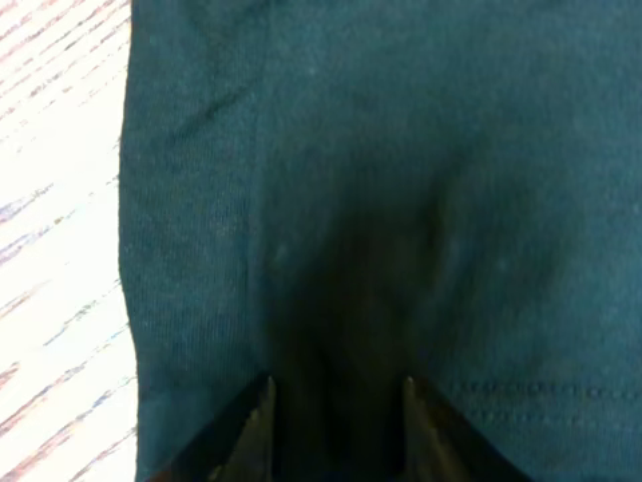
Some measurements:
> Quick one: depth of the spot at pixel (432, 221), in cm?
9.4 cm
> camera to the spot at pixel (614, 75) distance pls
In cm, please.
9.2 cm
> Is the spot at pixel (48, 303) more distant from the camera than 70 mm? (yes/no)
yes
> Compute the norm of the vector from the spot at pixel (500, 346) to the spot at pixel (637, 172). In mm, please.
49 mm
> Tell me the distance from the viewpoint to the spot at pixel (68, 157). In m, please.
0.100 m
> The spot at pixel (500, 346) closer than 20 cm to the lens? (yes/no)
yes
